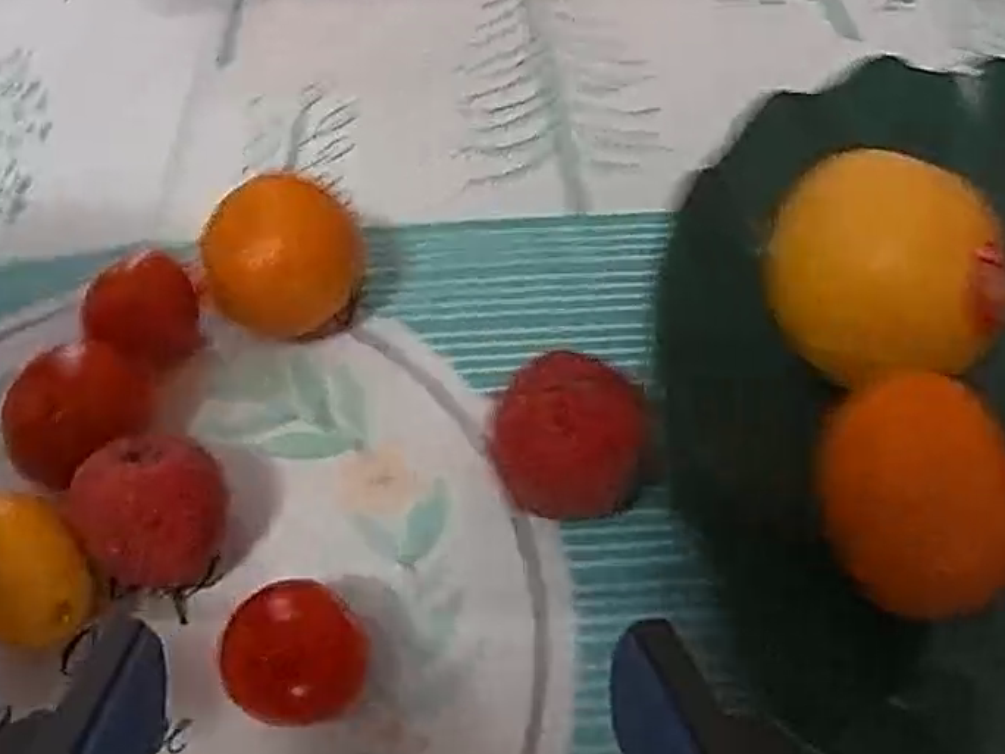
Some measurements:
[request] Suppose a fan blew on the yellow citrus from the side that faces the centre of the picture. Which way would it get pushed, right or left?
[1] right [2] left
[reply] [1] right
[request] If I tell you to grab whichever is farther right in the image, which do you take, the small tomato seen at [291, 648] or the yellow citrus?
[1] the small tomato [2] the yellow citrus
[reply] [2] the yellow citrus
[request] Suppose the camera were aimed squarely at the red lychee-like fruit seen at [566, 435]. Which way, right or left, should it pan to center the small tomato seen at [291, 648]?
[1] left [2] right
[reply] [1] left
